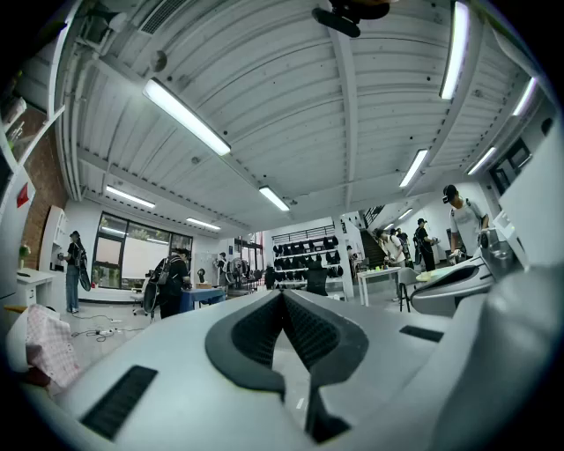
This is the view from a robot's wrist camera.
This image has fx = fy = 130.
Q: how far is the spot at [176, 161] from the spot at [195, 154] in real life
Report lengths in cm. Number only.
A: 43
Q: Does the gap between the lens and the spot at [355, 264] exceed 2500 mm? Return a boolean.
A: True
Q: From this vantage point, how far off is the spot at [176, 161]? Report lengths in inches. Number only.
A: 74
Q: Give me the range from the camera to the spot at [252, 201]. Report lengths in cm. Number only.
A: 358
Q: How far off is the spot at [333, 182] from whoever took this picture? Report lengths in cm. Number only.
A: 303
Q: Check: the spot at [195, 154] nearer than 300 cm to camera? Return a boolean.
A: True
